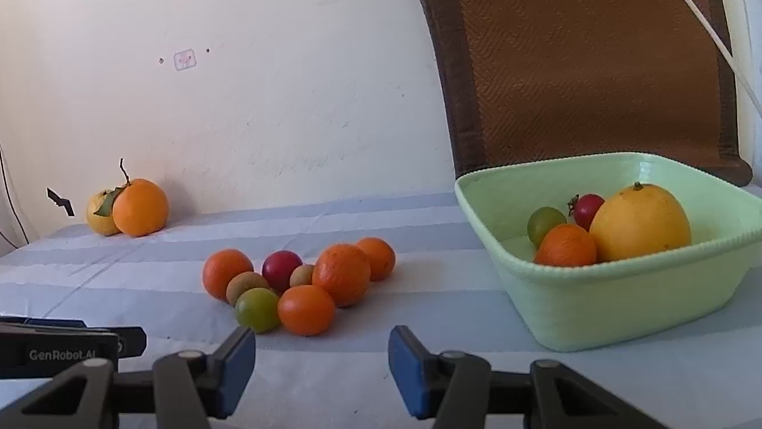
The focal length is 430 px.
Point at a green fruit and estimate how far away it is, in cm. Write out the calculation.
Position in the image: (257, 307)
Opposite edges: (256, 287), (257, 332)
Size in pixels = √((257 - 256)² + (332 - 287)²) = 45 px
Actual size ≈ 2.7 cm
Depth = focal length · actual size / size in pixels = 430 · 2.7 / 45 = 25.8 cm
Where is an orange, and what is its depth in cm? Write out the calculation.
Position in the image: (305, 307)
Opposite edges: (278, 310), (335, 310)
Size in pixels = 335 - 278 = 57 px
Actual size ≈ 3.1 cm
Depth = focal length · actual size / size in pixels = 430 · 3.1 / 57 = 23.4 cm
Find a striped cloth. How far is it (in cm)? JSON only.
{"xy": [674, 380], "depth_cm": 12.9}
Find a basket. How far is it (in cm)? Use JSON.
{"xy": [613, 302], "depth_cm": 14.4}
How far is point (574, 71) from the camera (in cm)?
36.9
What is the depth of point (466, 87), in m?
0.417
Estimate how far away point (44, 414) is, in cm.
6.4
